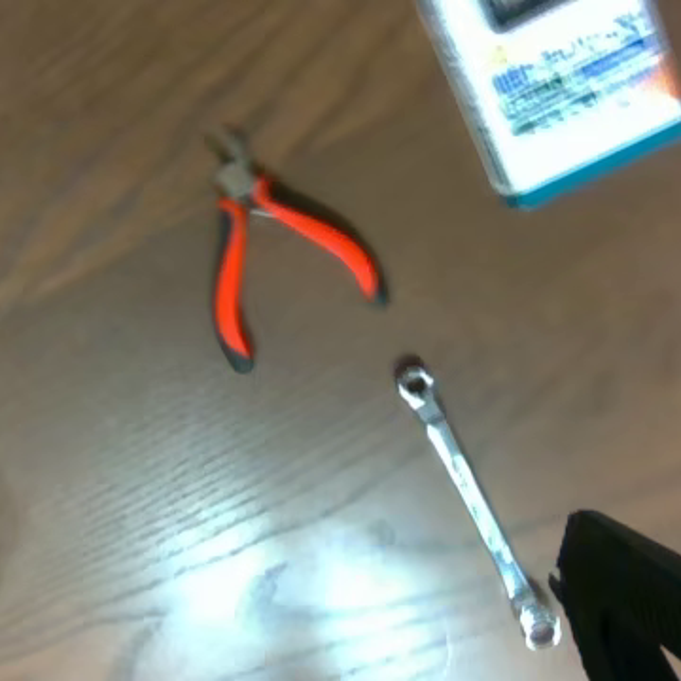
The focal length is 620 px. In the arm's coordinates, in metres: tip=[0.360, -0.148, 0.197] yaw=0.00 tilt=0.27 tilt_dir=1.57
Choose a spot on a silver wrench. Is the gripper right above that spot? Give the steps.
Silver wrench: at (536, 615)
Where the gripper would land: (262, 342)
Gap right in the picture: about 0.144 m
Gap up in the picture: about -0.145 m
Picture right, in the arm's axes = (cos(yaw), sin(yaw)) = (cos(0.00), sin(0.00)) = (1.000, 0.000)
Picture up, in the arm's axes = (-sin(yaw), cos(yaw)) = (0.000, 1.000)
Move = gap right * picture right + gap up * picture up = 0.144 * (1.000, 0.000) + (-0.145) * (0.000, 1.000) = (0.144, -0.145) m
New position = tip + move = (0.360, -0.148) + (0.144, -0.145) = (0.504, -0.293) m
Length of the move = sqrt(0.144^2 + (-0.145)^2) = 0.204 m
Lined up (within 0.02 m)? 0.204 >= 0.02, so no
